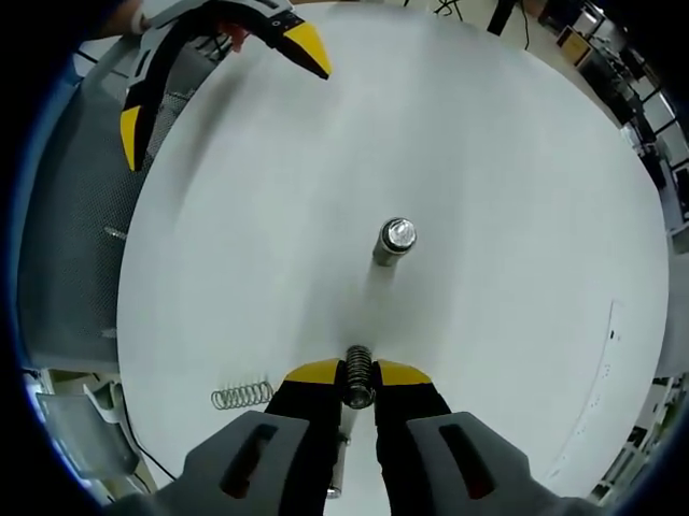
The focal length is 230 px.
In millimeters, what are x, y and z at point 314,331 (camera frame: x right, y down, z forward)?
(-25, 44, 140)

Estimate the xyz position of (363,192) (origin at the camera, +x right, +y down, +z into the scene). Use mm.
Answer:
(6, -47, 149)

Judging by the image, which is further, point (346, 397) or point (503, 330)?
point (503, 330)

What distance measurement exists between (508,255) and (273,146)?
7.82 inches

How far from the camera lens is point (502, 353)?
0.14 meters

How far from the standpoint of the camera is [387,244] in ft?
0.30

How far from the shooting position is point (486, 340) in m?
0.14

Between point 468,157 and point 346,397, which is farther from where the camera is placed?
point 468,157

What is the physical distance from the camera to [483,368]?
0.439 ft

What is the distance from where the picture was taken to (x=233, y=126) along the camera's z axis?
161mm

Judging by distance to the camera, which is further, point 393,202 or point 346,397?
point 393,202

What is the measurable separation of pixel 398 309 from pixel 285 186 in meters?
0.11

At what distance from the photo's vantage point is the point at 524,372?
13.1cm

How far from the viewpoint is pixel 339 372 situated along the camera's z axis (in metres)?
0.09

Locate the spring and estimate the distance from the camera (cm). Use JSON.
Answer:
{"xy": [357, 376], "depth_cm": 10.1}

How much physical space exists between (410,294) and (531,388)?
5.81 inches

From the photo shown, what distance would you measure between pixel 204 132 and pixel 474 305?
0.28m

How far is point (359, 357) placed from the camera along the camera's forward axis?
0.12 meters
